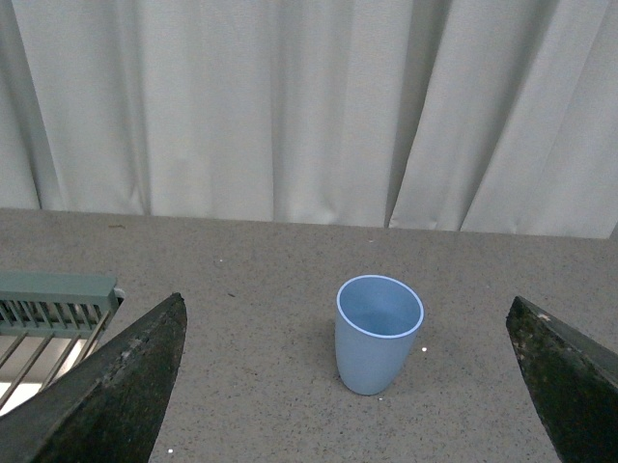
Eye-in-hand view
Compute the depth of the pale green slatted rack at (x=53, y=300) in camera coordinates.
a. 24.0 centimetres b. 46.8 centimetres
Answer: b
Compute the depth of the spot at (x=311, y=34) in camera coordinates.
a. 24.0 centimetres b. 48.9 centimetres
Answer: b
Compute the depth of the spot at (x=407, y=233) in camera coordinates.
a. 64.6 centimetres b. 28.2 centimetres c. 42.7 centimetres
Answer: a
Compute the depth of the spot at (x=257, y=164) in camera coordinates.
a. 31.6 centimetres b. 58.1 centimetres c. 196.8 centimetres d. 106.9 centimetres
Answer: b
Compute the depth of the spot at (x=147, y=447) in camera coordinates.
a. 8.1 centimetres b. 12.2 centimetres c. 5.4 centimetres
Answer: a
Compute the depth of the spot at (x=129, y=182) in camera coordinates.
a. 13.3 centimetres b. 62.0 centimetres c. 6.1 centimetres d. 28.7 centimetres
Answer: b
